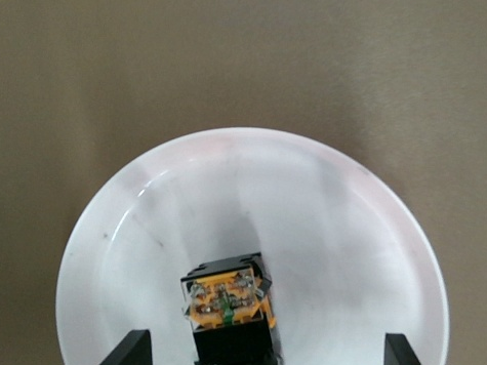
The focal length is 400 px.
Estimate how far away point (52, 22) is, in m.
0.19
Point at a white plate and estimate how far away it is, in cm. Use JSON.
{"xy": [228, 192], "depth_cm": 18.9}
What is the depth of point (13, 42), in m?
0.20
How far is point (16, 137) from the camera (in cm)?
20.1
